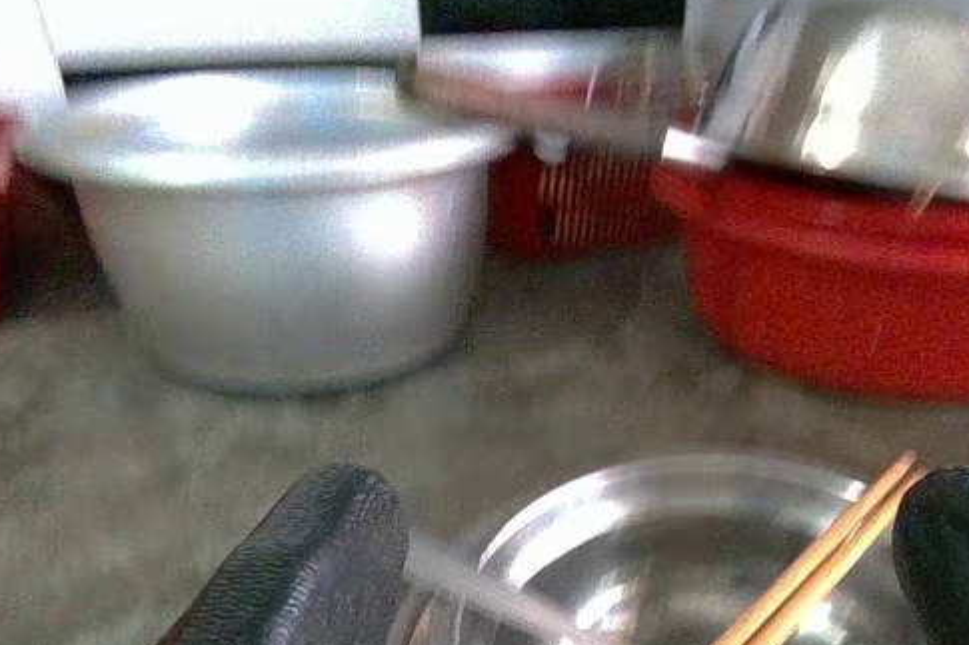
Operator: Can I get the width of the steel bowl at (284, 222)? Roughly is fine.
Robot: 184 mm.
